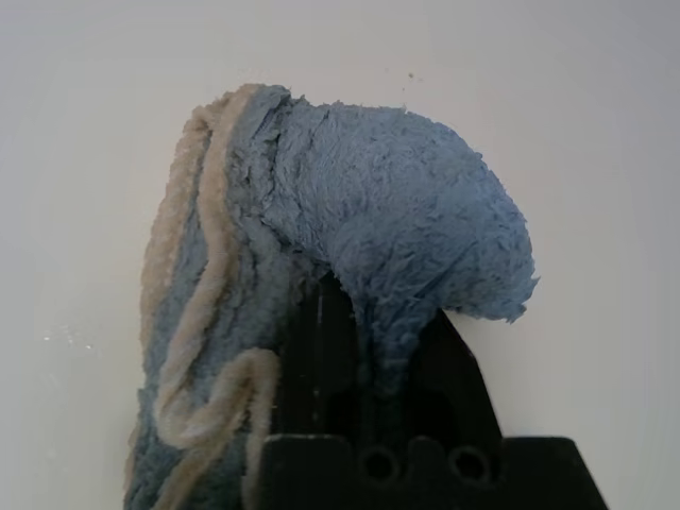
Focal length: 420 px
Query: Report the depth value at the point at (294, 388). I need it in m. Return JSON.
Result: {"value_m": 0.077}
Query: Report the depth value at the rag at pixel (383, 213). I need it in m. Return JSON.
Result: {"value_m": 0.090}
Query: Report the depth value at the point at (255, 123). I need it in m. Return JSON.
Result: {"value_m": 0.106}
